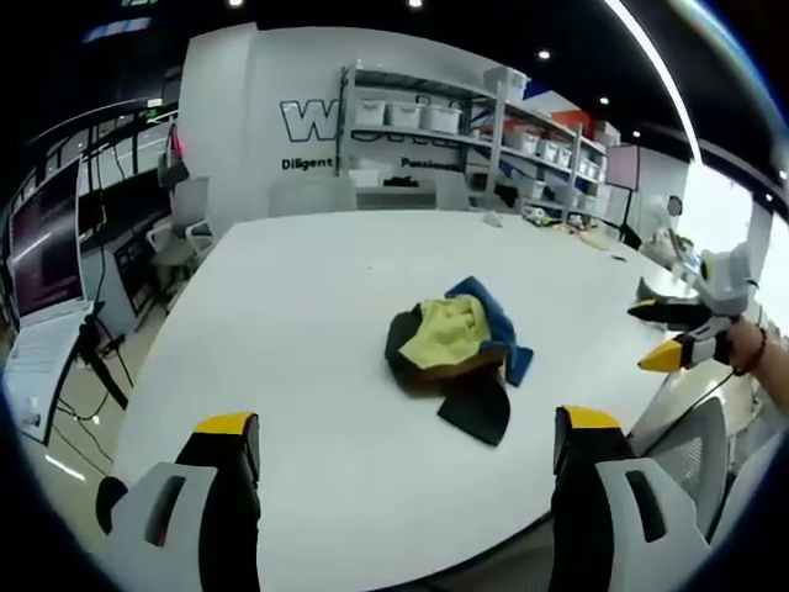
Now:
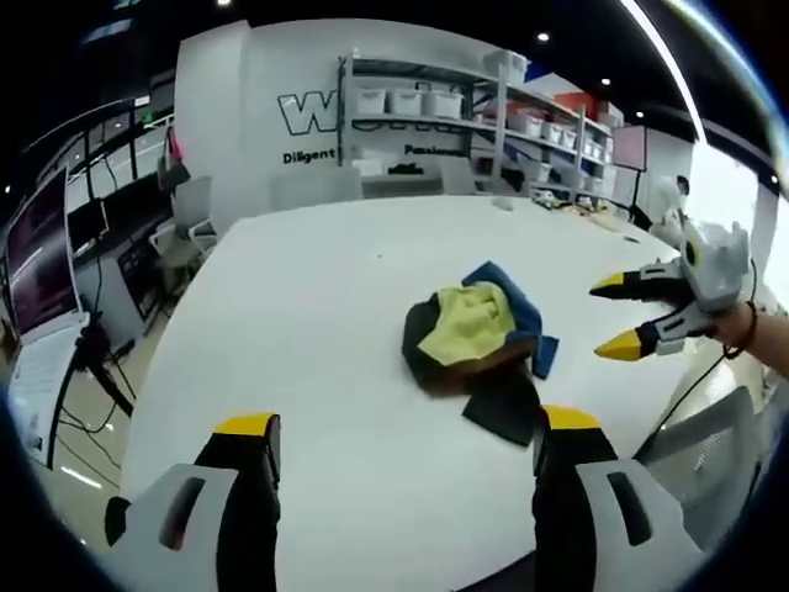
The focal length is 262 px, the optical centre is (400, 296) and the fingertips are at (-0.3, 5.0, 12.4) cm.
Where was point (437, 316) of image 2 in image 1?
[418, 325]
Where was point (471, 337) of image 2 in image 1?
[448, 344]
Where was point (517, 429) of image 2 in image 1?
[488, 430]
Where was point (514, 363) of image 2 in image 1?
[488, 370]
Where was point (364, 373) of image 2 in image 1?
[348, 374]
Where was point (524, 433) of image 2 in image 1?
[495, 434]
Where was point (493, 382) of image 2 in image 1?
[467, 387]
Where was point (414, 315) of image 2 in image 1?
[398, 322]
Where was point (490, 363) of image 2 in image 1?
[464, 368]
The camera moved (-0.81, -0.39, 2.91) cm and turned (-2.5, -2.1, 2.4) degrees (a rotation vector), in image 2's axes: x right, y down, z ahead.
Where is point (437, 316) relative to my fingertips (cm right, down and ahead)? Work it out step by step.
In image 1: (418, 325)
Lens distortion: small
Without the rotation = (418, 325) rotated by (2.5, 2.1, -2.4) degrees = (429, 313)
Shift in x = 429 - 437 = -8 px, too small to triangulate
Depth by eye ≈ 34.5 cm
Right of the camera = (x - centre x) × depth / focal length = (437 - 400) × 34.5 / 262 = 4.9 cm
Down from the camera = (y - centre y) × depth / focal length = (316 - 296) × 34.5 / 262 = 2.6 cm
From the fingertips = (right, down, depth) - fingertips = (4.9, 2.6, 34.5) - (-0.3, 5.0, 12.4) = (5.2, -2.4, 22.1) cm
Between the fingers? no
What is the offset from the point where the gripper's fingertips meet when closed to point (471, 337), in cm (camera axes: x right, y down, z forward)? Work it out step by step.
In image 1: (448, 344)
Lens distortion: too large to triangulate
Depth by eye ≈ 31.6 cm
Right of the camera ≈ 8.9 cm
Down from the camera ≈ 5.1 cm
From the fingertips = (right, down, depth) - fingertips = (8.9, 5.1, 31.6) - (-0.3, 5.0, 12.4) = (9.2, 0.1, 19.2) cm
Between the fingers? no
